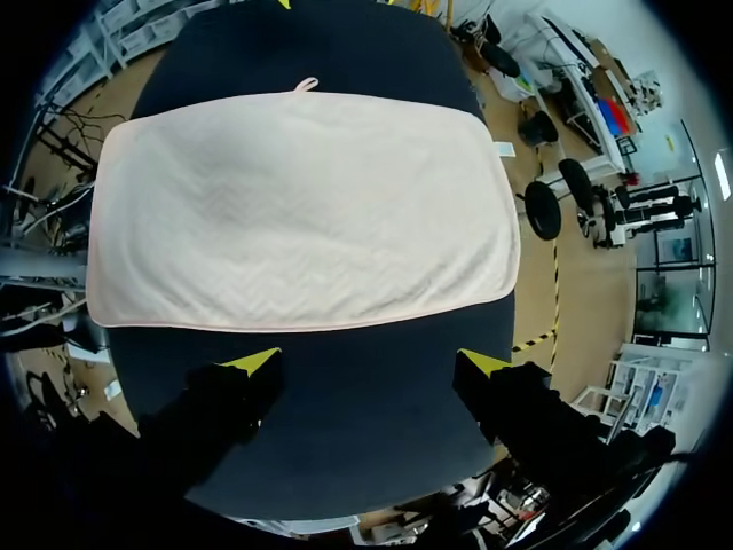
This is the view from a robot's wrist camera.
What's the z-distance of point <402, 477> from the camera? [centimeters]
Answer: Somewhere near 30.7 cm.
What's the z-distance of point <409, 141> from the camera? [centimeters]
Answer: Somewhere near 32.2 cm.
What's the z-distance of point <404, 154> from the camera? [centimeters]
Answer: Somewhere near 31.9 cm.
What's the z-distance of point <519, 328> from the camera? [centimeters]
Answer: Somewhere near 133.8 cm.
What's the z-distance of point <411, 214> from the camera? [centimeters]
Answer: Somewhere near 31.8 cm.
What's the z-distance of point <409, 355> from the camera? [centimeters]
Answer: Somewhere near 31.4 cm.
